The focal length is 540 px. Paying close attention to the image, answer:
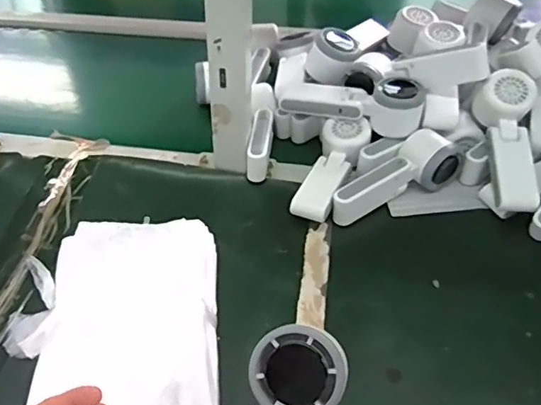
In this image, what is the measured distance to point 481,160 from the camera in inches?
25.47

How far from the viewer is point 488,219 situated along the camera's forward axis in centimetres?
63.6

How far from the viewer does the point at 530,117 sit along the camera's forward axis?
2.160 feet

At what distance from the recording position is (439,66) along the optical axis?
64.4 centimetres

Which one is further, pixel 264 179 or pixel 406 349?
pixel 264 179

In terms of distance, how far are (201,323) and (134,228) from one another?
0.451ft

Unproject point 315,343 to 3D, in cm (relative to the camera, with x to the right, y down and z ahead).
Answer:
(2.7, 8.7, 33.2)

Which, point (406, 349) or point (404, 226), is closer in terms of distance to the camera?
point (406, 349)

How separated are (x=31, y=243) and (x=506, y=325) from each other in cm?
50.0

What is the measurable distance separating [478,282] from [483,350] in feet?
0.268

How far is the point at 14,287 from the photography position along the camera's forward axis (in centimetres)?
53.8

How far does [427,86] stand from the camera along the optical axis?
66.1 cm

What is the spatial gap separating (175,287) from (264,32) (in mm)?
466

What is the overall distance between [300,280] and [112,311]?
195mm

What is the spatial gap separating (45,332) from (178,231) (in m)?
0.167

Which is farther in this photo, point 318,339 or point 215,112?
point 215,112

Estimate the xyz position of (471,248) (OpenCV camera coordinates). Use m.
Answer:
(0.214, 0.051, 0.606)

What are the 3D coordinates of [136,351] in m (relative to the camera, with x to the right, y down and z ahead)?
(-0.116, 0.128, 0.448)

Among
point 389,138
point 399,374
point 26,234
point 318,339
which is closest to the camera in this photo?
point 318,339

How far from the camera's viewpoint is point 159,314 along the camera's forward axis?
48.7 centimetres

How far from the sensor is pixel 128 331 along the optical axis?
18.41 inches

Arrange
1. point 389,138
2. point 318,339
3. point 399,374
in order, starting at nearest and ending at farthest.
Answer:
point 318,339 < point 399,374 < point 389,138

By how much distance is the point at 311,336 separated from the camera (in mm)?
332
